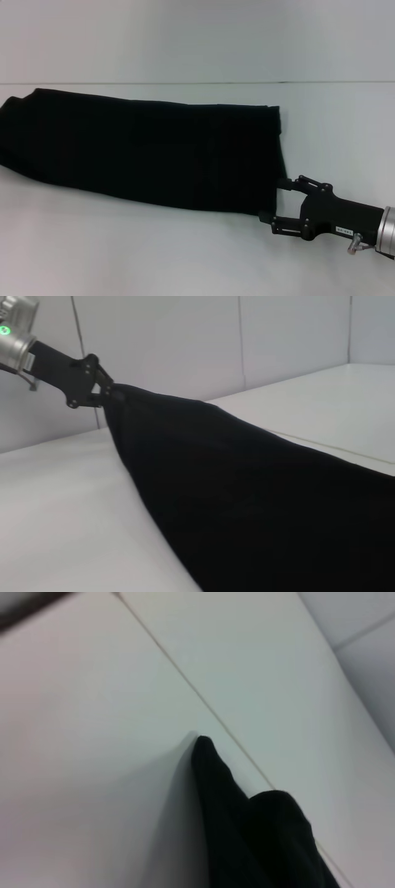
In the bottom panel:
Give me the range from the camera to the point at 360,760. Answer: approximately 71.7 cm
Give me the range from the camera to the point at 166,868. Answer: approximately 25.1 cm
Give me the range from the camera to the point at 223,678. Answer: approximately 41.8 cm
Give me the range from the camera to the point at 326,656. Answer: approximately 84.0 cm
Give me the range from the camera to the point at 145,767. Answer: approximately 27.4 cm
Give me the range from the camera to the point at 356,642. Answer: approximately 88.5 cm
